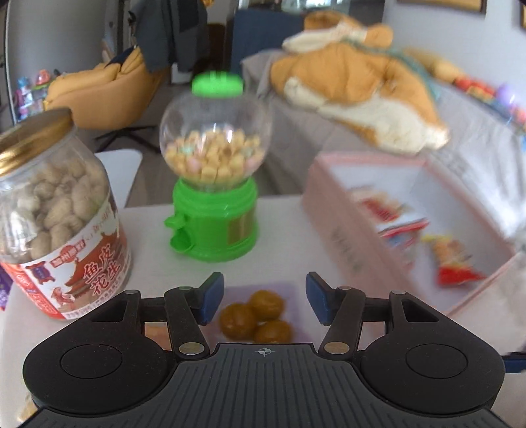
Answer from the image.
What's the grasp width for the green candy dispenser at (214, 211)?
2.6 inches
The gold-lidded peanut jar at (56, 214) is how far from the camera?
4.3 inches
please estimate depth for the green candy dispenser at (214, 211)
7.5 inches
